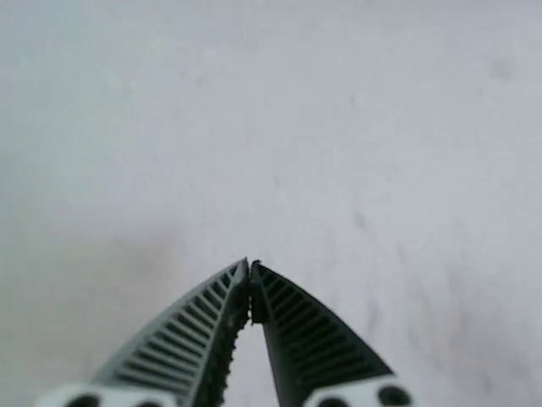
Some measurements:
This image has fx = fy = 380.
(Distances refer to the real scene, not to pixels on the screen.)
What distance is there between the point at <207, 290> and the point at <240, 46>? Roughly 153 millimetres
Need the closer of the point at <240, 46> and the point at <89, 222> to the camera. The point at <89, 222>
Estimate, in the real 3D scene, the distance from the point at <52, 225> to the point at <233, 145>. Roughly 90 millimetres
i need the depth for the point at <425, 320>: Roughly 172 millimetres
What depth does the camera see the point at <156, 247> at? Roughly 172 millimetres
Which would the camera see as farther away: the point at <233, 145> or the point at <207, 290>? The point at <233, 145>
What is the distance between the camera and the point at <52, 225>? Roughly 172 millimetres
